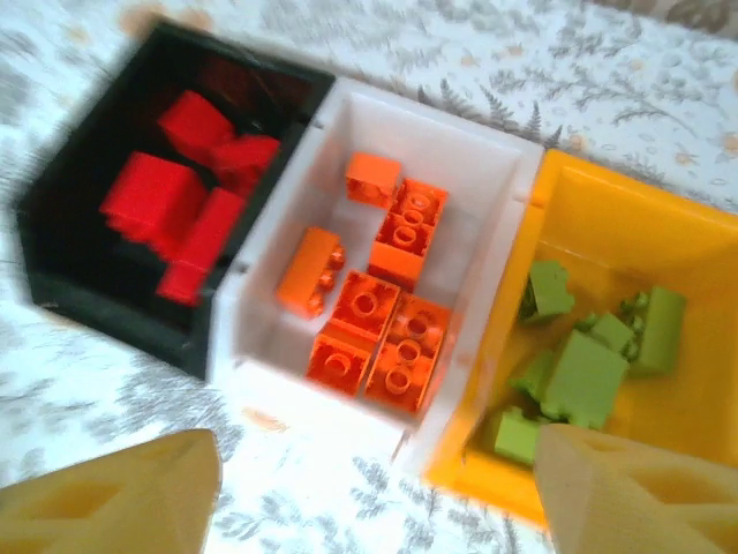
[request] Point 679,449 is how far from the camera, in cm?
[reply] Around 21.5 cm
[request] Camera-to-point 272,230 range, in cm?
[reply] Around 21.9 cm
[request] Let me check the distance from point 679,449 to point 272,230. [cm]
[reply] Around 22.4 cm
